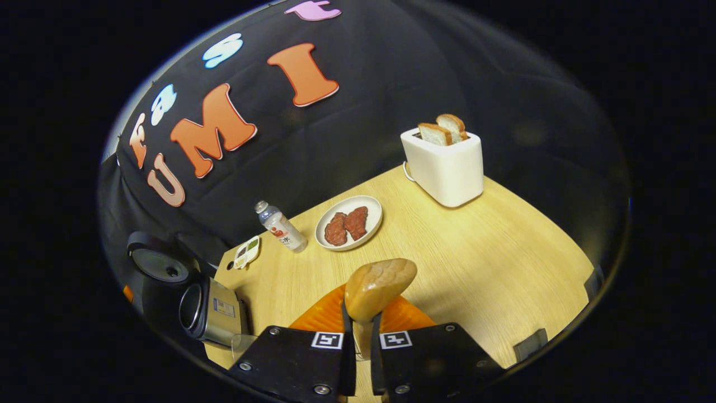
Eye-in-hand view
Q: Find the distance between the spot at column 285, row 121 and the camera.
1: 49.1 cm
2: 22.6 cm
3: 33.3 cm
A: 1: 49.1 cm
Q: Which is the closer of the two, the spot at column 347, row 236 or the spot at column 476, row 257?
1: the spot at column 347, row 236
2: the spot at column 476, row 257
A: 2: the spot at column 476, row 257
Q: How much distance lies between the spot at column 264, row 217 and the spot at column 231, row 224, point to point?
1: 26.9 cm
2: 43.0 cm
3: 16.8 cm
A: 2: 43.0 cm
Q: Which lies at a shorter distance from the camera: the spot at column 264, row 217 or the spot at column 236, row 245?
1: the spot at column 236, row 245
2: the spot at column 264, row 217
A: 2: the spot at column 264, row 217
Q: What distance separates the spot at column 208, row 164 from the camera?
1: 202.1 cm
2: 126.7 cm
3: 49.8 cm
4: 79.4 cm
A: 3: 49.8 cm
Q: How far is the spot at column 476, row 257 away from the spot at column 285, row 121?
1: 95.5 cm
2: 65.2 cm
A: 2: 65.2 cm
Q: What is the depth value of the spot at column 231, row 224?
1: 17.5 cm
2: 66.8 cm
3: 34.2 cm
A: 2: 66.8 cm
